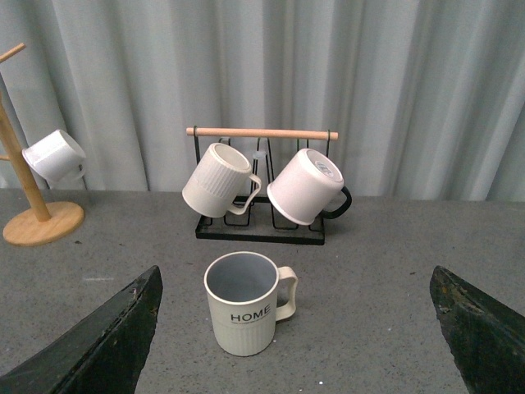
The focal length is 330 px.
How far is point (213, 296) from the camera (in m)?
0.340
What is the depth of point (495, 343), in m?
0.074
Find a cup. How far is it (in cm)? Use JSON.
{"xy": [244, 303], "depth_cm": 33.4}
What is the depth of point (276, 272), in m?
0.372
